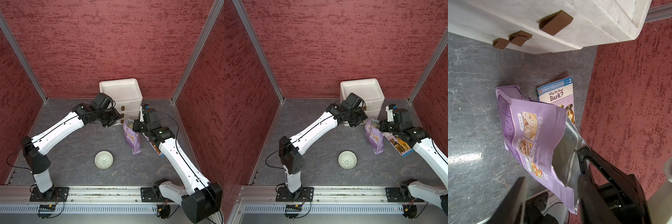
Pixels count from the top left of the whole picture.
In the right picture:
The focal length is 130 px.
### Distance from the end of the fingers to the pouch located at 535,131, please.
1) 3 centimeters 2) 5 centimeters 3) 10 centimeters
3) 10 centimeters

